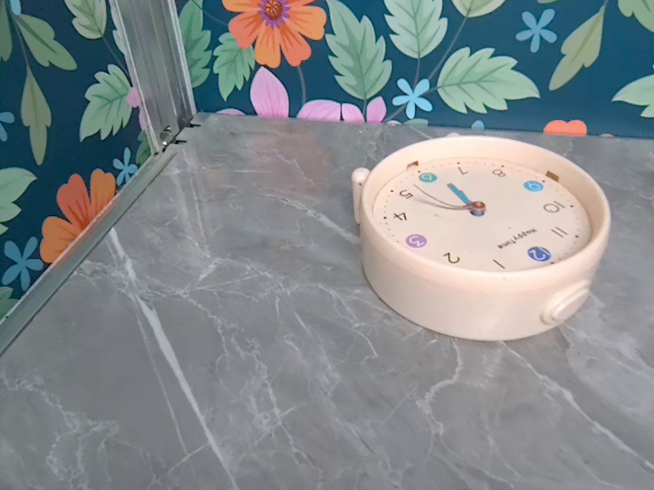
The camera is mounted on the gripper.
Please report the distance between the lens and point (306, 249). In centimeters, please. 34.3 centimetres
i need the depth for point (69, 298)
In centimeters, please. 32.8 centimetres
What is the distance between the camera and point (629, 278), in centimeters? 29.9 centimetres
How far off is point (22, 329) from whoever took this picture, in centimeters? 32.0 centimetres
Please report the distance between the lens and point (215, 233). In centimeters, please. 36.5 centimetres
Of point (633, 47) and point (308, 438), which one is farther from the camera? Point (633, 47)
